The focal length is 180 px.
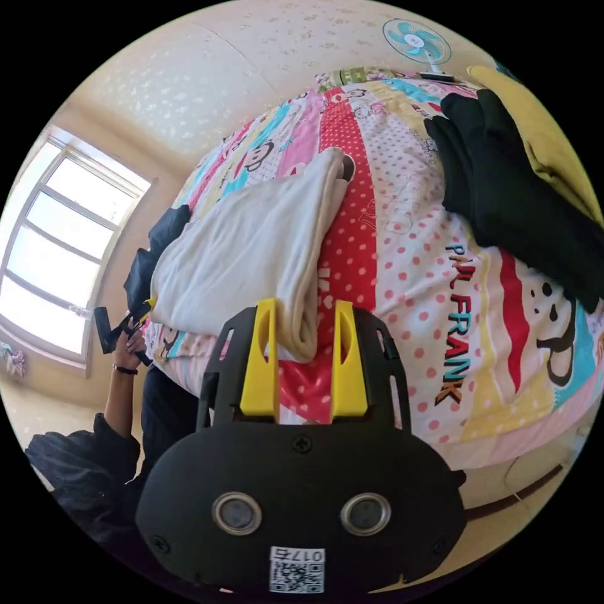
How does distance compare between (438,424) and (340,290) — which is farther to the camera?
(340,290)

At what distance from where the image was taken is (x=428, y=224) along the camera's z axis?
17.7cm

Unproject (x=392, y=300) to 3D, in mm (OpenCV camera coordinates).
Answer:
(94, -8, 170)

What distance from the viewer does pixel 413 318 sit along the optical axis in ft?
0.516

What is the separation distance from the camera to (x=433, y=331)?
0.146 meters

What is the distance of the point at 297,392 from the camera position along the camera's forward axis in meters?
0.194

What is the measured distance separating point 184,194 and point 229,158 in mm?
664

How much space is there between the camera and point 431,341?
0.472 ft

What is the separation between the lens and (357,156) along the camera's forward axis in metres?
0.287

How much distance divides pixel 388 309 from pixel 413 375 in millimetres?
71

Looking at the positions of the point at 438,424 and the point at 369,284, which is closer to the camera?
the point at 438,424

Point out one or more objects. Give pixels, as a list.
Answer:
- window [56,263]

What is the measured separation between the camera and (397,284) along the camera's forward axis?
174 mm

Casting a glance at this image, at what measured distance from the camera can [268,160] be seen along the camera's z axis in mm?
484

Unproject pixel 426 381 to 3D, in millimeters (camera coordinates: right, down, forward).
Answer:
(119, 70, 135)

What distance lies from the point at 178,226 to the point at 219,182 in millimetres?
277

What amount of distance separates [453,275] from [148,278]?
1026 mm

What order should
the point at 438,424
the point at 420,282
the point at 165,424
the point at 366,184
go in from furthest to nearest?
the point at 165,424
the point at 366,184
the point at 420,282
the point at 438,424
